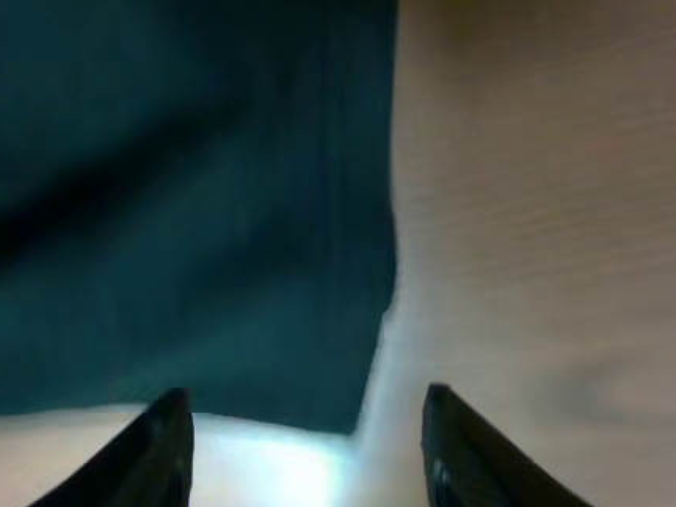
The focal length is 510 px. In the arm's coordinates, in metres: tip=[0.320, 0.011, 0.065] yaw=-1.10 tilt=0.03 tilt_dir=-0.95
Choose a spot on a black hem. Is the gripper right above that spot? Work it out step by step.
Black hem: pixel (278, 369)
Going straight down, the gripper lands at: (299, 248)
Error right in the image ≈ -0.008 m
Error up in the image ≈ -0.050 m
Image right, in the arm's axes = (cos(yaw), sin(yaw)) = (cos(-1.10), sin(-1.10)) = (0.454, -0.891)
Image up, in the arm's axes = (-sin(yaw), cos(yaw)) = (0.891, 0.454)
Move = error right · image right + error up · image up = -0.008 · (0.454, -0.891) + (-0.050) · (0.891, 0.454) = (-0.048, -0.016) m
New position = tip + move = (0.320, 0.011) + (-0.048, -0.016) = (0.272, -0.005) m
Distance to move = √((-0.048)² + (-0.016)²) = 0.051 m
Lined up (within 0.02 m)? 0.051 ≥ 0.02, so no
